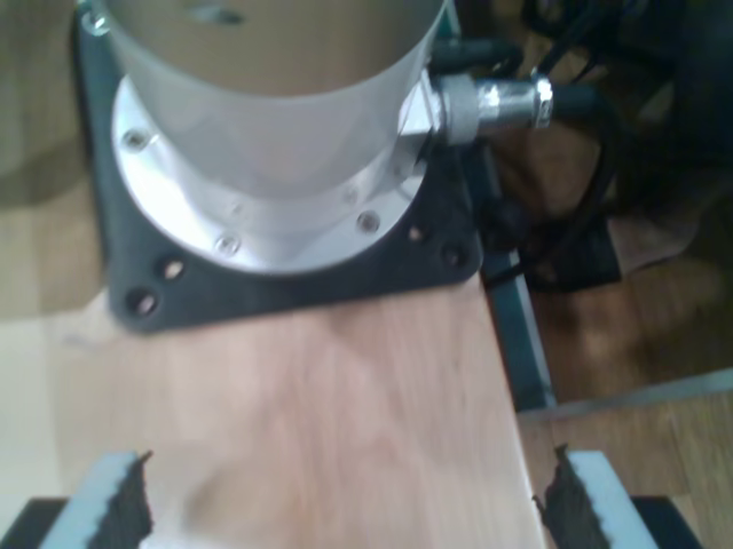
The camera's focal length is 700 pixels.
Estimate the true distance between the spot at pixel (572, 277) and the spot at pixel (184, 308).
Roughly 88.3 cm.
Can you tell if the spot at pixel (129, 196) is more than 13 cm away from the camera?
yes
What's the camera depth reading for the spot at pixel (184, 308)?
Somewhere near 26.1 cm.
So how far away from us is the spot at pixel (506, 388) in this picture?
Its depth is about 27.3 cm.
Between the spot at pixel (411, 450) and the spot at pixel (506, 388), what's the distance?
~4.5 cm
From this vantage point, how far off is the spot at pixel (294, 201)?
The camera is 24.3 cm from the spot at pixel (294, 201).
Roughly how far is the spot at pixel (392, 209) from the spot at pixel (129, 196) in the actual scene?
Best guess: 10.0 cm.
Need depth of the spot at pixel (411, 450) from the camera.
About 26.3 cm.
